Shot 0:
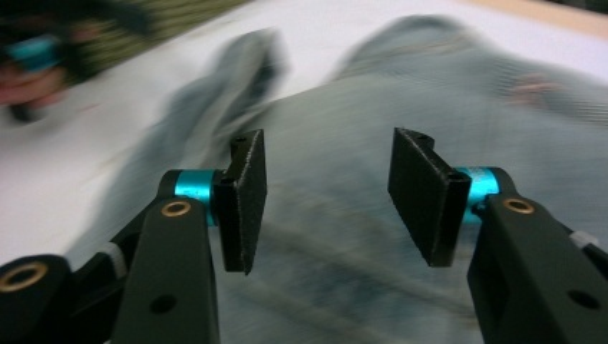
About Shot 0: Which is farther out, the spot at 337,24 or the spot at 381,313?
spot at 337,24
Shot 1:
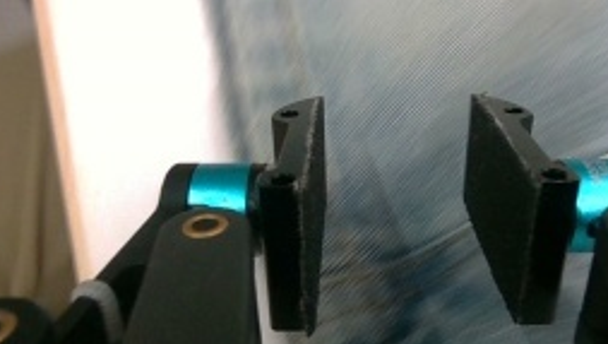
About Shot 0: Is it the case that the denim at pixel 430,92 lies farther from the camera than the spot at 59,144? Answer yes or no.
no
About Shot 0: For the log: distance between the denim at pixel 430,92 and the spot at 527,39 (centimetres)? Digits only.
11.5
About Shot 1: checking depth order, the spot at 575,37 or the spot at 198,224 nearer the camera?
spot at 198,224
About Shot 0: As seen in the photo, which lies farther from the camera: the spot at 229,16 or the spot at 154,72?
spot at 229,16
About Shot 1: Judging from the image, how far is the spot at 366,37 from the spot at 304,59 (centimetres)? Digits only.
1.9
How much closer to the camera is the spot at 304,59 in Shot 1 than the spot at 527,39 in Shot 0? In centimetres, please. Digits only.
11.5
